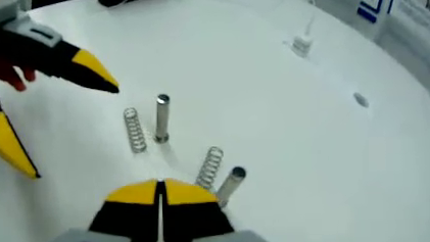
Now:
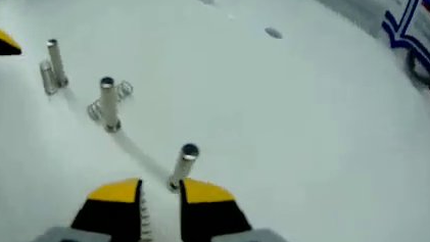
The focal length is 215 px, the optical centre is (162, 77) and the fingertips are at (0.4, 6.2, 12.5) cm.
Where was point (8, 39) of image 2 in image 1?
[100, 69]
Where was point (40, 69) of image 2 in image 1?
[124, 115]
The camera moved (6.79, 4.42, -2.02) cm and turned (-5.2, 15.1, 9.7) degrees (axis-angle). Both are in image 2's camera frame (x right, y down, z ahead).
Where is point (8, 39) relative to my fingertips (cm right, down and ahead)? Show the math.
Match in image 1: (100, 69)
Lens distortion: too large to triangulate
Depth by eye ≈ 20.1 cm
Right of the camera ≈ -17.9 cm
Down from the camera ≈ -4.5 cm
Offset = (right, down, depth) − fingertips = (-17.9, -4.5, 20.1) − (0.4, 6.2, 12.5) = (-18.3, -10.7, 7.6) cm
Is that point where the fingertips would close? no
